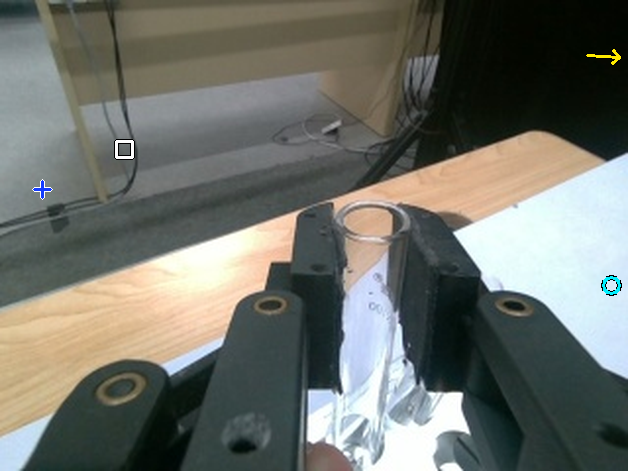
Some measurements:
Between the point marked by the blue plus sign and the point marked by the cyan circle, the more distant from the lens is the point marked by the blue plus sign.
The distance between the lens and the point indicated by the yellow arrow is 0.98 meters.
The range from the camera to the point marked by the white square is 1.51 meters.
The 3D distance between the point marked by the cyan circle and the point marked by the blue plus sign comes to 1.66 meters.
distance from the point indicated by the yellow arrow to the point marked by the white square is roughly 1.49 meters
